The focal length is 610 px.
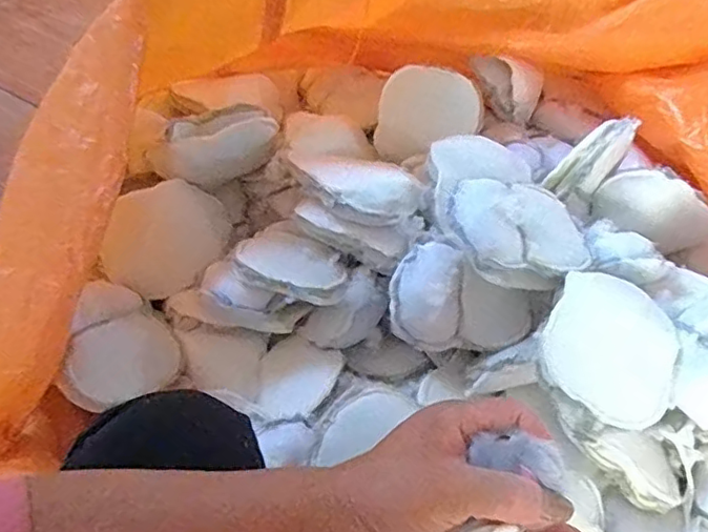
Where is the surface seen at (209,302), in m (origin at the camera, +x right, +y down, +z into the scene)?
(-0.175, 0.044, 0.737)

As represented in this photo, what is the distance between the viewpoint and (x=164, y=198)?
828mm

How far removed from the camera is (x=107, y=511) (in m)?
0.324

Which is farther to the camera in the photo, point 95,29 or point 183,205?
point 183,205

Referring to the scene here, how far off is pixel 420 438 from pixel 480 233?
36.0cm

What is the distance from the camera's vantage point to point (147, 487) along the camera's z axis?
34.3cm

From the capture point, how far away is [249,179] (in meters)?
0.922

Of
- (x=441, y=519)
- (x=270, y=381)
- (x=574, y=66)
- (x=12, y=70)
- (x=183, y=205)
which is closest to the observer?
(x=441, y=519)

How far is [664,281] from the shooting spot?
73.1 cm

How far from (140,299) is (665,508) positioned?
660 millimetres

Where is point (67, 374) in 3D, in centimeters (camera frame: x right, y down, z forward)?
(-32.4, 12.3, 68.9)

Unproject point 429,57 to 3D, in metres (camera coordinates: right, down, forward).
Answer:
(0.124, -0.345, 1.007)

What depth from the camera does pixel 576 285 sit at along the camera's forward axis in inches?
25.82

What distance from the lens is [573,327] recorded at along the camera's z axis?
636 mm

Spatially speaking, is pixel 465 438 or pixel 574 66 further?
pixel 574 66

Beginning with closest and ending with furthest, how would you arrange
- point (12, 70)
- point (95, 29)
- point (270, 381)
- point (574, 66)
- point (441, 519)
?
1. point (441, 519)
2. point (95, 29)
3. point (270, 381)
4. point (574, 66)
5. point (12, 70)

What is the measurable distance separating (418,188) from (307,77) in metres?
0.441

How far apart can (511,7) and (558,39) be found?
0.097 metres

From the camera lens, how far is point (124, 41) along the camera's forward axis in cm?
65.3

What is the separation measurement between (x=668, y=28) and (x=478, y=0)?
0.941 ft

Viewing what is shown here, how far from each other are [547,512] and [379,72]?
840 mm

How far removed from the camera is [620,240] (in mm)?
748

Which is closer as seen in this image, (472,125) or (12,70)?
(472,125)
